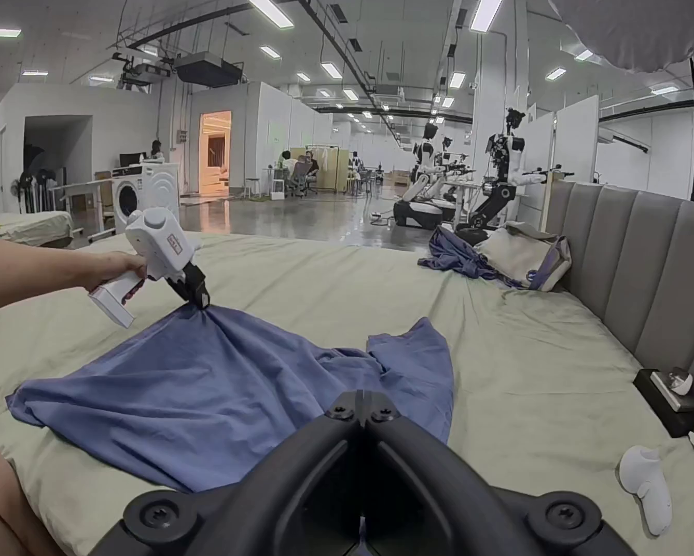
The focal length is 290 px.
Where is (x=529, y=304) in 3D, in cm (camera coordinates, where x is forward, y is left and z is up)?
(66.6, -47.1, -7.2)

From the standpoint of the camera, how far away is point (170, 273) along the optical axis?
0.462 metres

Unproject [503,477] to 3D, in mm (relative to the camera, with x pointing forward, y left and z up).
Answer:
(249, -170, -223)

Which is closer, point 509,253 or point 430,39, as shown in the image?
point 509,253

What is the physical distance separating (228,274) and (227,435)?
1.879 ft

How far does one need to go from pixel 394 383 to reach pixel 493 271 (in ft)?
2.121

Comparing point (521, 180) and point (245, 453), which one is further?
point (521, 180)

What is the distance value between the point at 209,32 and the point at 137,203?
600.4 cm

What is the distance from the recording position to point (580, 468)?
23.1 cm

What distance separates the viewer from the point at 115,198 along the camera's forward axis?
256.8cm

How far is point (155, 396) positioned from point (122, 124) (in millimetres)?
8392

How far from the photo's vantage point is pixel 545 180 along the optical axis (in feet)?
6.718

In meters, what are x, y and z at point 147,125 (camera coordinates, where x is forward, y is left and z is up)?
(6.076, 5.429, 4.014)

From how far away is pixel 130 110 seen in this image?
5.456 m

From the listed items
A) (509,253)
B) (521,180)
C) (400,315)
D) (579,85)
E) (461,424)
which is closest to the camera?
(461,424)

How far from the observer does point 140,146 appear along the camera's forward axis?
6.073m

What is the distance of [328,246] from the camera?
1116 millimetres

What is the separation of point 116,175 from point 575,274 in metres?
3.883

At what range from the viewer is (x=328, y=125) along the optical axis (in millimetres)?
7060

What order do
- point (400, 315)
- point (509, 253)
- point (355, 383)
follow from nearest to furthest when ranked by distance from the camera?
point (355, 383), point (400, 315), point (509, 253)

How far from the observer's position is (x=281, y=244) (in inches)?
43.27

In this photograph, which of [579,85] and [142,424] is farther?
[579,85]

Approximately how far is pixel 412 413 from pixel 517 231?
2.743ft
